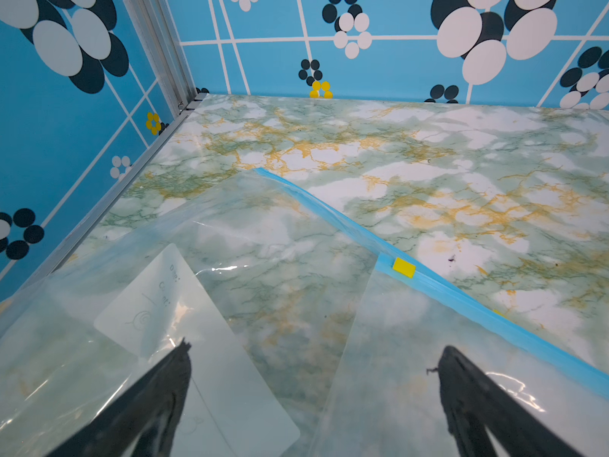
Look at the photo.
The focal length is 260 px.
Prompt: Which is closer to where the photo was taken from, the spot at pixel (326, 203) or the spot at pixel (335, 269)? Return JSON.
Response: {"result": "spot at pixel (335, 269)"}

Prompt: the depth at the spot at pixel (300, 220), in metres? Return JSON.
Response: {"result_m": 0.243}

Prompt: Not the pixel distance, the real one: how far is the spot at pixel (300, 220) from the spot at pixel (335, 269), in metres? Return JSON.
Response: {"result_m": 0.059}

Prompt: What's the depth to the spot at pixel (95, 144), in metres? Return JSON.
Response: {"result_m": 0.298}

